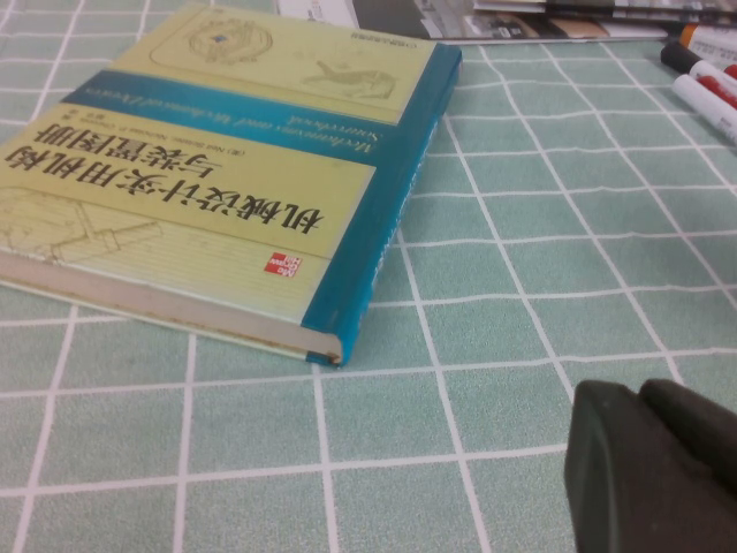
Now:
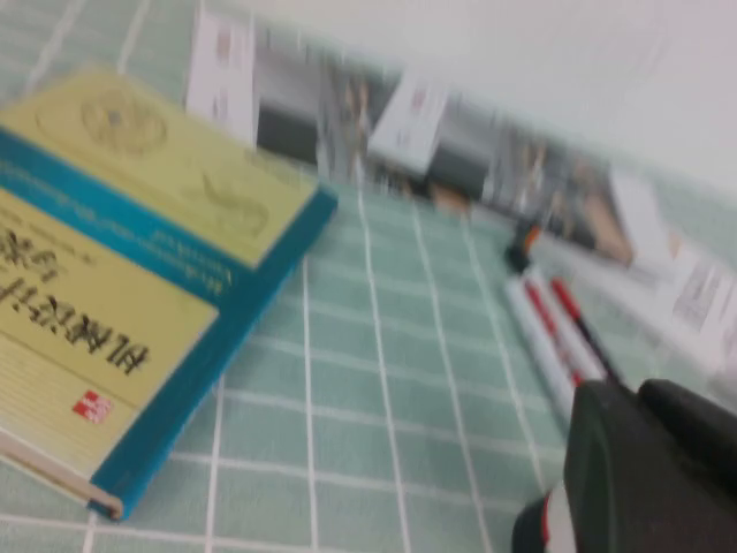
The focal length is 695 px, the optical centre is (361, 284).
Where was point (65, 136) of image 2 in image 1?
[180, 64]
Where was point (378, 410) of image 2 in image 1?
[574, 228]
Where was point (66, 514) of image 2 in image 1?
[289, 371]
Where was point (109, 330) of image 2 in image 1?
[277, 202]
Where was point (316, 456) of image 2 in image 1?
[522, 279]
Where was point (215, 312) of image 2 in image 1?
[372, 169]
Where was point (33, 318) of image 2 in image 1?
[203, 207]
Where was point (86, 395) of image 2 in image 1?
[274, 257]
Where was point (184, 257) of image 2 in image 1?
[325, 131]
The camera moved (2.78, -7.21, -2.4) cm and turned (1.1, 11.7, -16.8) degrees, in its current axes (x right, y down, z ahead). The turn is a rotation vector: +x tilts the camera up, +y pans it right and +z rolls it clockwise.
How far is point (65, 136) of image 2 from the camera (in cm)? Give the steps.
Same point in image 1: (180, 64)
Lens distortion: small
With the camera's turn undone = (180, 64) rotated by (-1.1, -11.7, 16.8) degrees = (98, -3)
Shift in y = -3 - 136 = -139 px
Pixels from centre = -3 - 284 = -287 px
Depth = (focal length × move down - pixels from centre × move ahead) / shift = (695 × (-7.21) - (-287) × (-2.4)) / (-139) = (-5010.95 - 688.8) / (-139) = -5699.75 / (-139) = 41.0 cm
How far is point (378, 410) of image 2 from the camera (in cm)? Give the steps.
Same point in image 1: (574, 228)
Lens distortion: small
With the camera's turn undone = (574, 228) rotated by (-1.1, -11.7, 16.8) degrees = (433, 284)
Shift in y = 284 - 410 = -126 px
Pixels from centre = 284 - 284 = 0 px
Depth = (focal length × move down - pixels from centre × move ahead) / shift = (695 × (-7.21) - 0 × (-2.4)) / (-126) = (-5010.95 - 0) / (-126) = -5010.95 / (-126) = 39.8 cm
